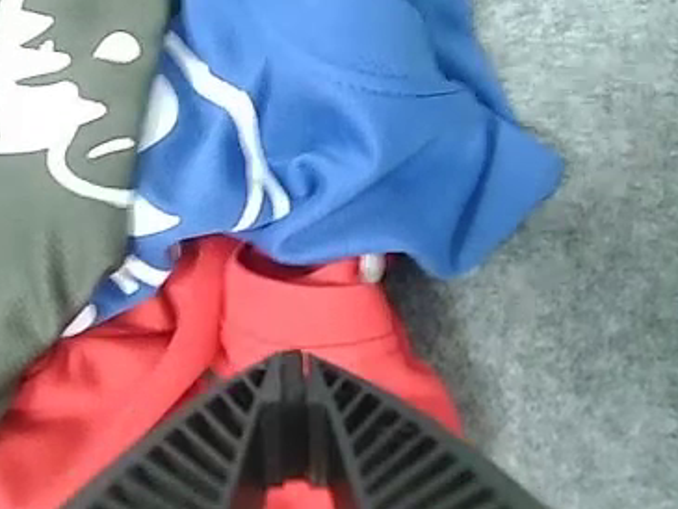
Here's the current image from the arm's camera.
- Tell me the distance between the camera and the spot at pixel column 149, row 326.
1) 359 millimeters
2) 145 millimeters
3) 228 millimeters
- 3) 228 millimeters
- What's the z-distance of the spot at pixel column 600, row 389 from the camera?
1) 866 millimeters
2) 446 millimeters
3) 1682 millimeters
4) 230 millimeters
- 4) 230 millimeters
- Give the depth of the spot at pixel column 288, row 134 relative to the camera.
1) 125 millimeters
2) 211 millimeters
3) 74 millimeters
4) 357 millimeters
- 2) 211 millimeters
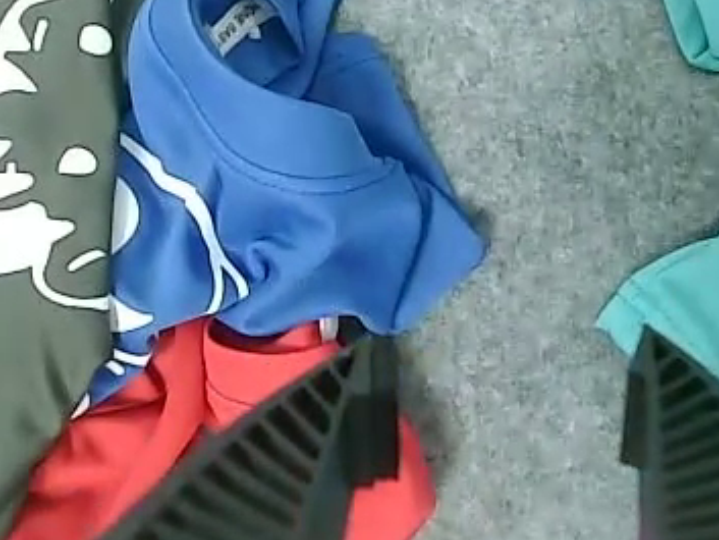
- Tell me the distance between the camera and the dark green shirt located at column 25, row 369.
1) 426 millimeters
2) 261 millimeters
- 2) 261 millimeters
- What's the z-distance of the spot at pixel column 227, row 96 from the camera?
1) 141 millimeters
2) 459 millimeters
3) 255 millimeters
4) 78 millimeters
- 3) 255 millimeters
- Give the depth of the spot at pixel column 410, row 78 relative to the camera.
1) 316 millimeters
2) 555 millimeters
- 1) 316 millimeters
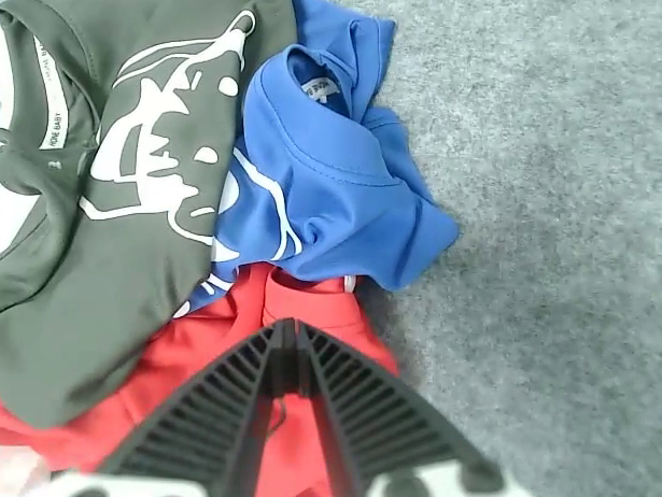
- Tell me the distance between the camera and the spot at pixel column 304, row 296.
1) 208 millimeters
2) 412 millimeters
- 1) 208 millimeters
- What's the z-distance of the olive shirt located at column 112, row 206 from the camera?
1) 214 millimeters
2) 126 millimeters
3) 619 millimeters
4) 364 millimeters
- 1) 214 millimeters
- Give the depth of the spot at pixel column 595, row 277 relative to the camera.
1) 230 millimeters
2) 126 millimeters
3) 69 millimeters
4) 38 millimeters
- 1) 230 millimeters
